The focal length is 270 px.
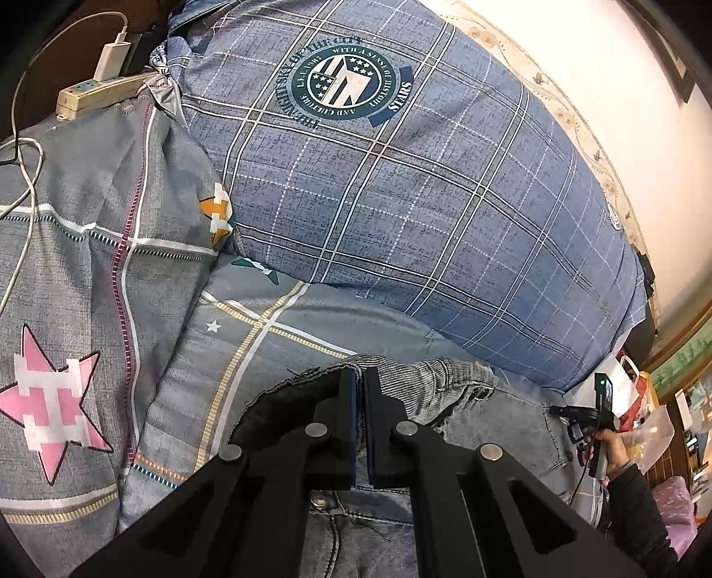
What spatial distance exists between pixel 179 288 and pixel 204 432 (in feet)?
0.440

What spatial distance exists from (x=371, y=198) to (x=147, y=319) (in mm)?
279

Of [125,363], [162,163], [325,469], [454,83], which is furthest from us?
[454,83]

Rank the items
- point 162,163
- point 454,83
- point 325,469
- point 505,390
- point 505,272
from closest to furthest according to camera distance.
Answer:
1. point 325,469
2. point 162,163
3. point 454,83
4. point 505,272
5. point 505,390

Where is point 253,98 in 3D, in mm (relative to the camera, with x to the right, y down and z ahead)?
(-120, -246, 239)

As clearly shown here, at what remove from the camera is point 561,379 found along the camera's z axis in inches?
22.71

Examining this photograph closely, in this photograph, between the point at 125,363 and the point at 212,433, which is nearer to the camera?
the point at 125,363

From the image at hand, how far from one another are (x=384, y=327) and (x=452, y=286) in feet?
0.401

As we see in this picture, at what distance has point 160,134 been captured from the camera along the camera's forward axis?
18.2cm

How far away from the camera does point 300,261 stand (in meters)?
0.366

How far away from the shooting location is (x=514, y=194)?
33.3 centimetres

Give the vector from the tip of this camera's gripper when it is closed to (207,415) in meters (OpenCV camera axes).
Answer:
(-0.132, 0.064, 0.074)

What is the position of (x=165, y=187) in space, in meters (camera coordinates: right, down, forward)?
(-0.172, -0.107, 0.188)

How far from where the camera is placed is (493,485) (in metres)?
0.052

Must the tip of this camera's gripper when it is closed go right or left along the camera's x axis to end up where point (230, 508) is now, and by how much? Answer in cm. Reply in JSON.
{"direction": "left", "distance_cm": 2.9}

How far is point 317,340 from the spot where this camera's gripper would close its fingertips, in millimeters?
190

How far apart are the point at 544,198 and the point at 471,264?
7.00 inches

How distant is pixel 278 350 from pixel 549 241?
1.503 feet

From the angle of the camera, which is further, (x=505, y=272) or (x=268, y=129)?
(x=505, y=272)

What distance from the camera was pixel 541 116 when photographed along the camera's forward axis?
0.275 m

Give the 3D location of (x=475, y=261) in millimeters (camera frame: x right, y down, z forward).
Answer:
(181, -65, 378)

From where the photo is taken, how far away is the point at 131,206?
0.163 metres

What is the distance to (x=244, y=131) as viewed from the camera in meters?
0.258

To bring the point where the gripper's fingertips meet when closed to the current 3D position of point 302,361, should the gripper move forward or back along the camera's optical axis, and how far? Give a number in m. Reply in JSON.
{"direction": "forward", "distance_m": 0.159}

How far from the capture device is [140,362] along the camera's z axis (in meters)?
0.159

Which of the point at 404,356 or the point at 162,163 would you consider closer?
the point at 162,163

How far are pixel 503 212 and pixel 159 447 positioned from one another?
0.496 m
